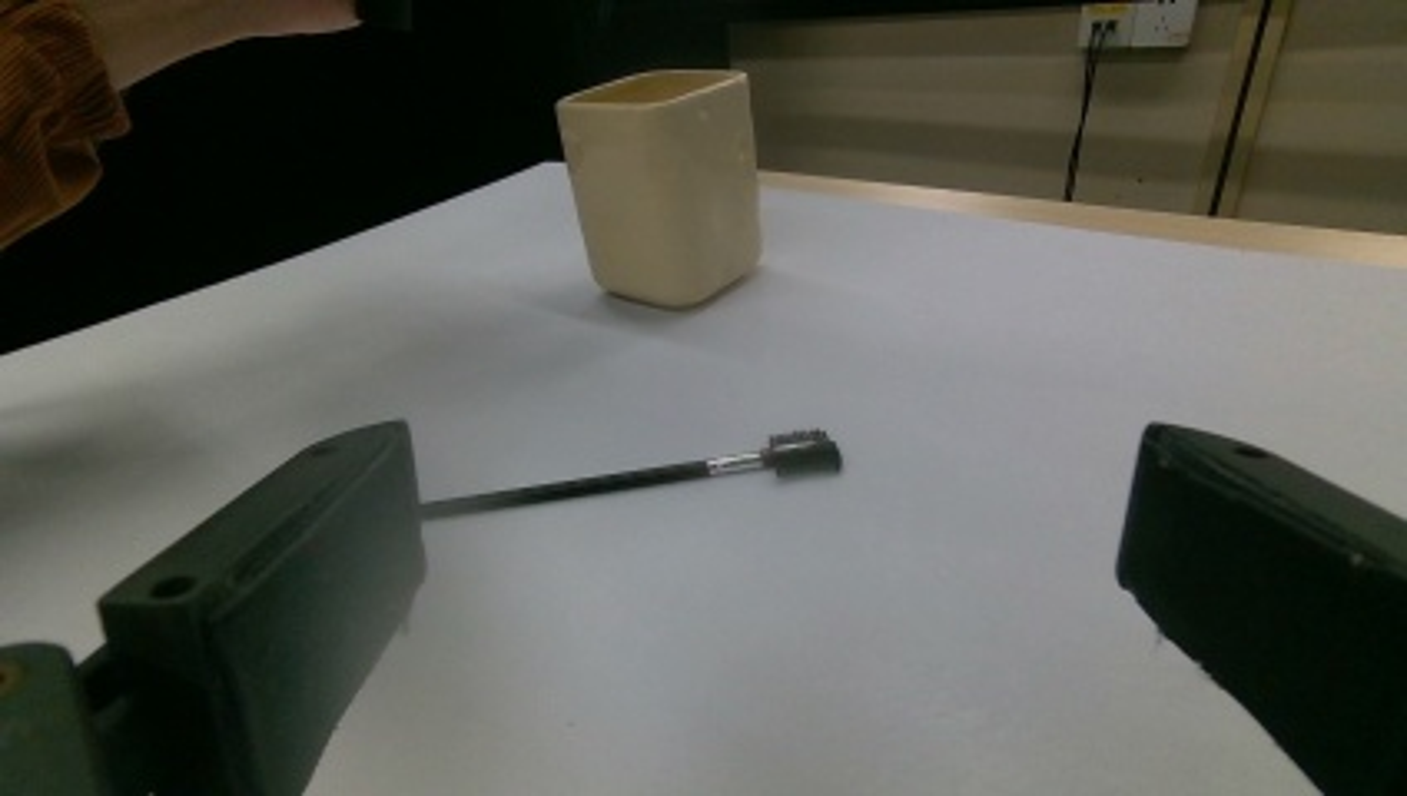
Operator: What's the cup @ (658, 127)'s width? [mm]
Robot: The span of the cup @ (658, 127) from edge to edge is 97 mm.
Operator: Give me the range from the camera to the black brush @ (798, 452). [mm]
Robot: The black brush @ (798, 452) lies at roughly 274 mm from the camera.
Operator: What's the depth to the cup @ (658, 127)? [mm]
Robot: Seen from the camera, the cup @ (658, 127) lies at a depth of 340 mm.
